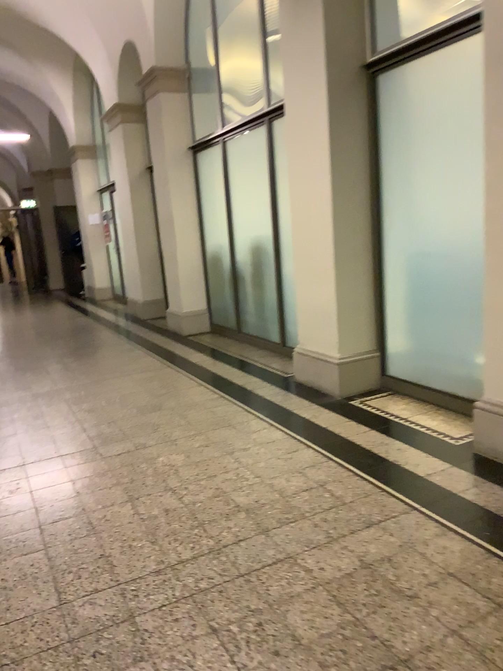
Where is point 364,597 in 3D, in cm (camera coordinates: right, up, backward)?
(37, -87, -180)

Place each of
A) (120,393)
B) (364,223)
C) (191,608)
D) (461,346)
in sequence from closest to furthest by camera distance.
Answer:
(191,608), (461,346), (364,223), (120,393)

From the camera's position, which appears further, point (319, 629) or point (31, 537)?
point (31, 537)

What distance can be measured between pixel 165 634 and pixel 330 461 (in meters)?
1.35

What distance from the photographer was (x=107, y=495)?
2.64m

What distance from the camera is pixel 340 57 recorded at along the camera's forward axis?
3.61 meters

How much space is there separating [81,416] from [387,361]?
87.7 inches

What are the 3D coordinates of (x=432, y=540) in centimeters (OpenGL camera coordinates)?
(69, -80, -210)

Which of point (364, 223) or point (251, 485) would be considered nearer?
point (251, 485)

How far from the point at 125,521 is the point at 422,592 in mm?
1241

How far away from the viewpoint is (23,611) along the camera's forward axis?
1.87 m

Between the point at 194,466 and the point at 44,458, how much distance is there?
2.97 feet

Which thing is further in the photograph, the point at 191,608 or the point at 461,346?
the point at 461,346

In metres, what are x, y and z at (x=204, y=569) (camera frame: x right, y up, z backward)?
(-0.17, -0.88, -2.03)

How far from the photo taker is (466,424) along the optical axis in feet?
10.3

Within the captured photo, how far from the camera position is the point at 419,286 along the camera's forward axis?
357cm

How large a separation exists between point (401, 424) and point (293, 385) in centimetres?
114

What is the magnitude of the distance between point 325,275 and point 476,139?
4.31 ft

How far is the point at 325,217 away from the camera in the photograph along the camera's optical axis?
3793mm

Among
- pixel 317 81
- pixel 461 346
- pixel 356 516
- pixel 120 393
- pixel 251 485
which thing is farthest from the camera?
pixel 120 393

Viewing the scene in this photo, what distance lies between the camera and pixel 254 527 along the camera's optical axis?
228cm

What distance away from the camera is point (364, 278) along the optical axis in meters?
3.94

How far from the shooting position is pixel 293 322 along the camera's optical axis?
4629 millimetres
